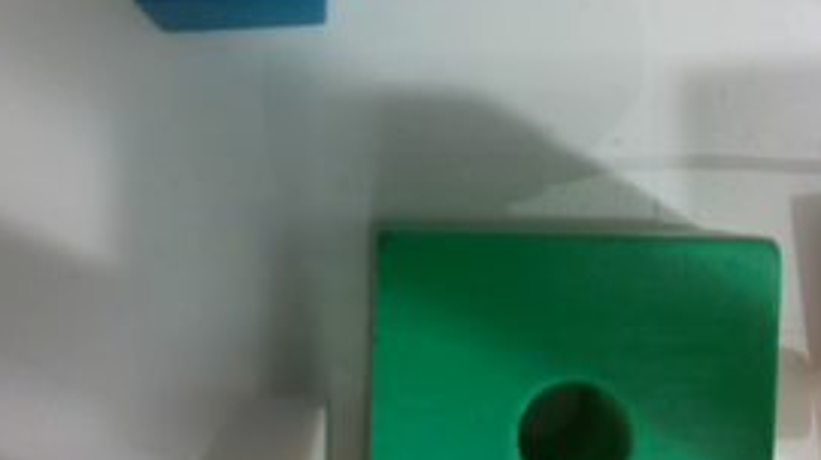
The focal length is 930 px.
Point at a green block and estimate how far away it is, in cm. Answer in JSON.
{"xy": [531, 446], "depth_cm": 15.9}
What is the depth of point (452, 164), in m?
0.167
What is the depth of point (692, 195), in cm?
16.8
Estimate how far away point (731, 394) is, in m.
0.137
